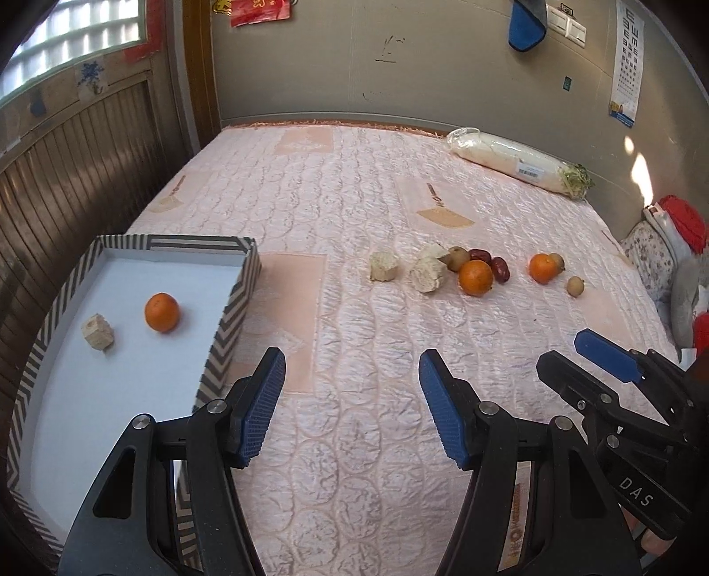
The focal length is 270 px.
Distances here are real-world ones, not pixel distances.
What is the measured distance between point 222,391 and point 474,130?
21.21 inches

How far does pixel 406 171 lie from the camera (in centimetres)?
39.0

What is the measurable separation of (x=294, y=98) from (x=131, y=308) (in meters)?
0.665

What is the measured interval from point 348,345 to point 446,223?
201mm

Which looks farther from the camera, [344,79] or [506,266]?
[344,79]

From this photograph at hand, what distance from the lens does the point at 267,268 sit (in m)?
0.245

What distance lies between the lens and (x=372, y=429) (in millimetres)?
163

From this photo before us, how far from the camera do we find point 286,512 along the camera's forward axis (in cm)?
12.3

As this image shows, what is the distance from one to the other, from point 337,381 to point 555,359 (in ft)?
0.459

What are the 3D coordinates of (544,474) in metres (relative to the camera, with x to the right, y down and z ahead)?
(0.055, 0.052, 0.049)

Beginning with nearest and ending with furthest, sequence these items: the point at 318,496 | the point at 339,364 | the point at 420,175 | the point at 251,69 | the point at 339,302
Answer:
the point at 318,496 → the point at 339,364 → the point at 339,302 → the point at 420,175 → the point at 251,69

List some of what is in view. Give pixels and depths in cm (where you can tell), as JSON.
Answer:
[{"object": "wrapped white radish", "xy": [519, 162], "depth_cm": 38.9}, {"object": "striped box", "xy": [231, 310], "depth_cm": 18.1}, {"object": "beige chunk", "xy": [98, 332]}]

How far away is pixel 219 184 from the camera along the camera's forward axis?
34.5 centimetres

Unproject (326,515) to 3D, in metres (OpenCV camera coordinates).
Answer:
(-0.015, 0.138, 0.124)

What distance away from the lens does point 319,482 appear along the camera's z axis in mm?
138

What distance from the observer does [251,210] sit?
1.006ft

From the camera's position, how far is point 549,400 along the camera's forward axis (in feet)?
0.564

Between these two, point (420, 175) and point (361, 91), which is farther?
point (361, 91)
